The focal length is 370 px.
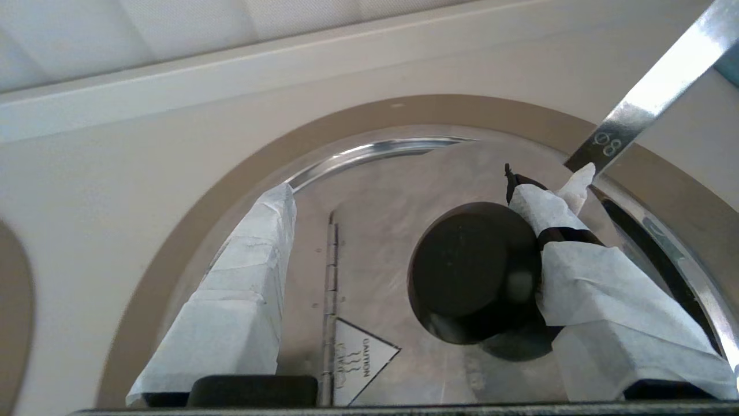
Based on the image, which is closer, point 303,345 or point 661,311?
point 661,311

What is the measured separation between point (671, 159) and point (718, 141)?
35 mm

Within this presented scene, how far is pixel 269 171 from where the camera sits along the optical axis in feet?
0.731

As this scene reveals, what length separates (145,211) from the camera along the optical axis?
22.4 centimetres

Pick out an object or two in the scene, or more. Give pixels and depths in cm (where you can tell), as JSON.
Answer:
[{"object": "triangle emblem", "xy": [361, 359], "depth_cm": 16.2}, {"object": "hinge", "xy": [330, 271], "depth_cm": 19.0}, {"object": "diagonal strip", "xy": [653, 92]}, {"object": "black knob", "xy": [467, 266]}, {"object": "lid", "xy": [374, 191]}]

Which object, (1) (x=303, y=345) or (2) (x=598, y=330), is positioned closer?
(2) (x=598, y=330)

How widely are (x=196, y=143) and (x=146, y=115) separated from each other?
6.1 centimetres

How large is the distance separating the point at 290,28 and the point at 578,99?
0.212m

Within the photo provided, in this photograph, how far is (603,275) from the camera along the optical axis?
3.14 inches

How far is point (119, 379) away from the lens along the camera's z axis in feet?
0.537

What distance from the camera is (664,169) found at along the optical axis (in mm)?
200

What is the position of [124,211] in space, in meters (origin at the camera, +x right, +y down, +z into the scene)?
(-0.152, 0.001, 0.225)

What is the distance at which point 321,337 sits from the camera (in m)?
0.171

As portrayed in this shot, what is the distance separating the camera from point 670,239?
175 mm

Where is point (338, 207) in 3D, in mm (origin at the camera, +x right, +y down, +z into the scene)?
(-19, -1, 212)

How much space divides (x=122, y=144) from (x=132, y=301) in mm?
134

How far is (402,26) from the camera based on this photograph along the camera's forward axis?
27.0cm
